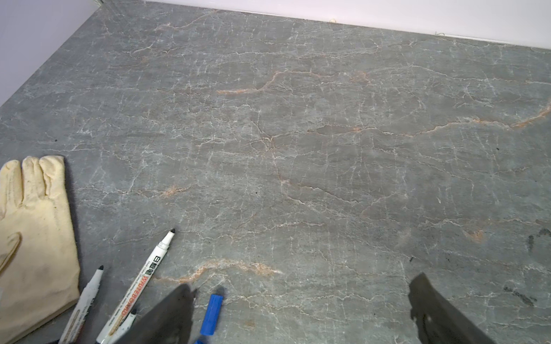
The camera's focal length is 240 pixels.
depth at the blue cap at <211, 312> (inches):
10
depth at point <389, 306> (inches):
9
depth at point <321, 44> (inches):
16
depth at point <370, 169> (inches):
11
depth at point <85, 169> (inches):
15
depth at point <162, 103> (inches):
16
